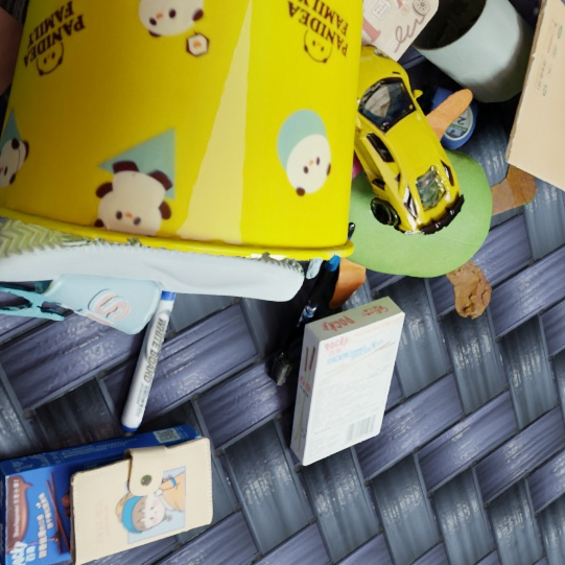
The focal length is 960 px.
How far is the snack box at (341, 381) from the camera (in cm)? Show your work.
Edge pixels: (387, 296), (302, 465)
True size ≈ 16.5 cm
Size in pixels = √((387 − 302)² + (465 − 296)²) = 189 px
Distance = focal length × true size / size in pixels = 960 × 16.5 / 189 = 83.8 cm
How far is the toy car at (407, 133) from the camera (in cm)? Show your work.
Edge pixels: (366, 44), (426, 233)
True size ≈ 15.0 cm
Size in pixels = √((426 − 366)² + (233 − 44)²) = 198 px
Distance = focal length × true size / size in pixels = 960 × 15.0 / 198 = 72.7 cm
